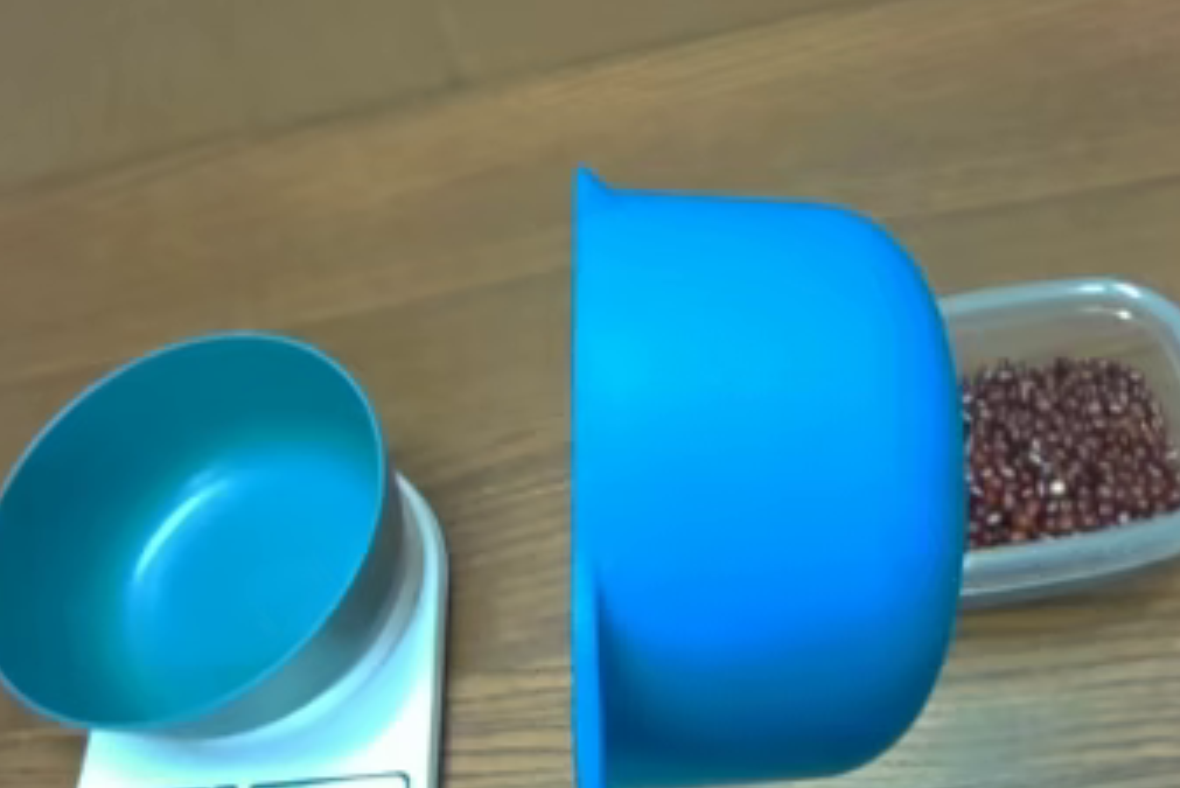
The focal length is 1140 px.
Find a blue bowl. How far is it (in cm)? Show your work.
Location: (194, 527)
Edge pixels: (177, 729), (196, 340)
Size in pixels = sqrt((196 - 177)^2 + (729 - 340)^2) = 389 px
Actual size: about 15.7 cm
Depth = focal length * actual size / size in pixels = 1140 * 15.7 / 389 = 46.0 cm
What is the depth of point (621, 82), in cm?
64.8
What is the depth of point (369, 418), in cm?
42.3
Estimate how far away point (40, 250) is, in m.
0.679
